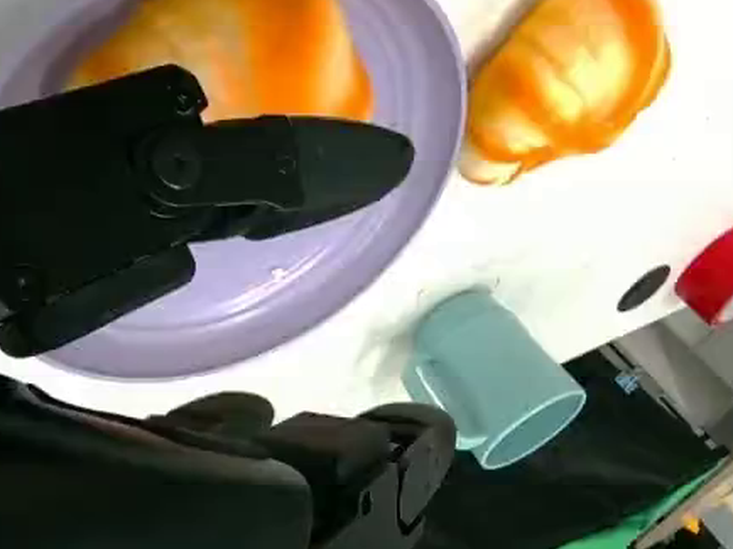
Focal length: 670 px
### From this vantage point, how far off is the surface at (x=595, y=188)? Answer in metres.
0.438 m.

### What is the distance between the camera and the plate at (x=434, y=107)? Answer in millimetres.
279 mm.

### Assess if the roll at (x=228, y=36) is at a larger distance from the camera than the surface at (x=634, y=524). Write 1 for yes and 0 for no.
0

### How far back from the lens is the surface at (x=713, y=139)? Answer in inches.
18.7 in.

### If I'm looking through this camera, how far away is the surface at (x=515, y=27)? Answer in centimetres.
29.7 cm.

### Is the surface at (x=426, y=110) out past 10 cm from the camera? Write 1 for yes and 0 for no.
1

